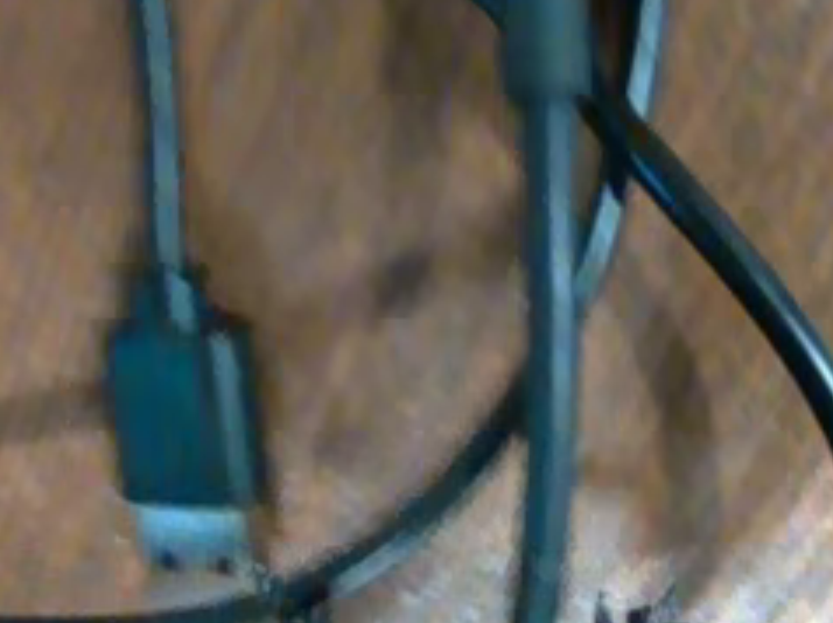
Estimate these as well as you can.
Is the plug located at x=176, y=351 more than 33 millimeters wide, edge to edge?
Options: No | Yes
No

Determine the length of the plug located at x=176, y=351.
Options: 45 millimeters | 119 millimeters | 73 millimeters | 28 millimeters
28 millimeters

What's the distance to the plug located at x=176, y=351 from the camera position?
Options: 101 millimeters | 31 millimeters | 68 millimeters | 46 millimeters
101 millimeters

